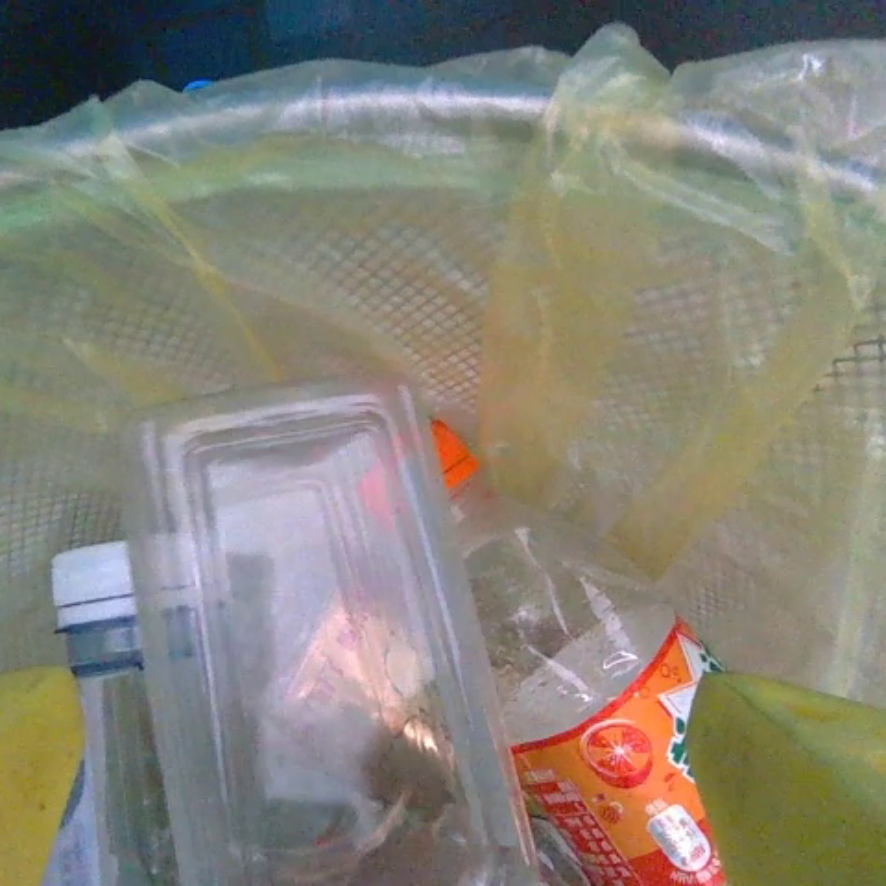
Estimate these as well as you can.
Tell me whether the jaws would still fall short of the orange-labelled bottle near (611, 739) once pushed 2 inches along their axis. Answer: No
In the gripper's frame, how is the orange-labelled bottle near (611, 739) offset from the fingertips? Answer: In the end effector's own frame, reaching the orange-labelled bottle near (611, 739) takes a move of 4.7 centimetres right, 4.9 centimetres down and 3.7 centimetres forward.
